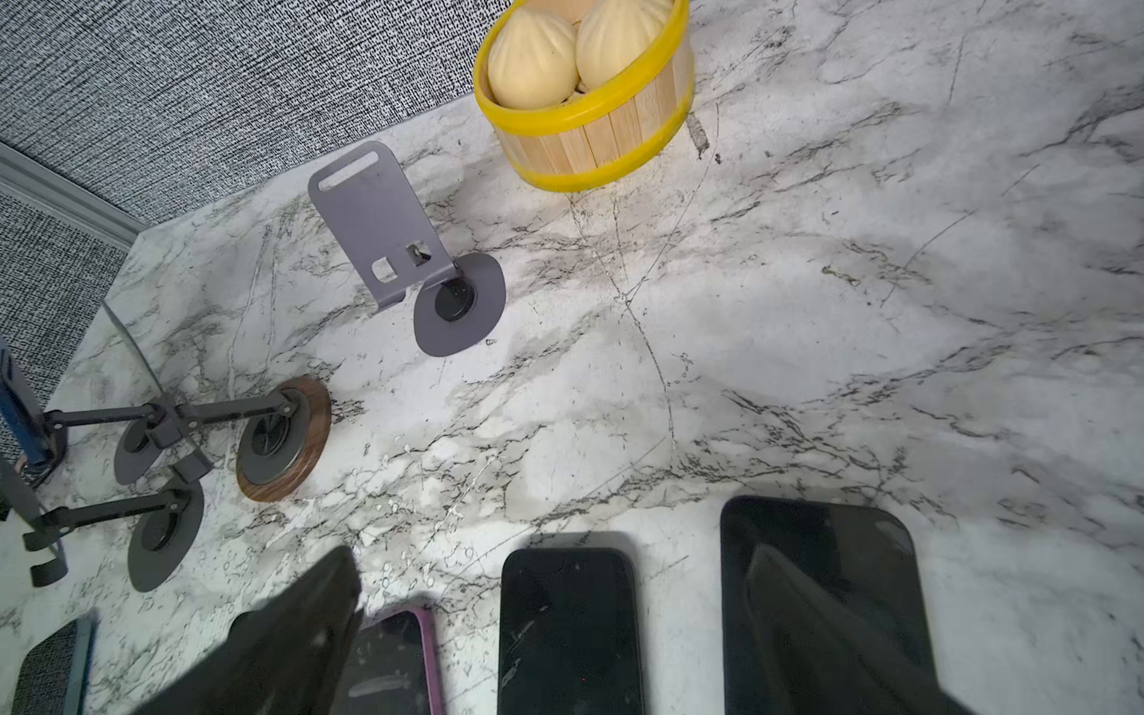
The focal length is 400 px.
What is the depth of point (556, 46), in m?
0.300
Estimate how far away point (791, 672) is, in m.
0.081
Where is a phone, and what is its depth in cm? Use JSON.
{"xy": [569, 636], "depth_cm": 19.4}
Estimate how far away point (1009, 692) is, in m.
0.143
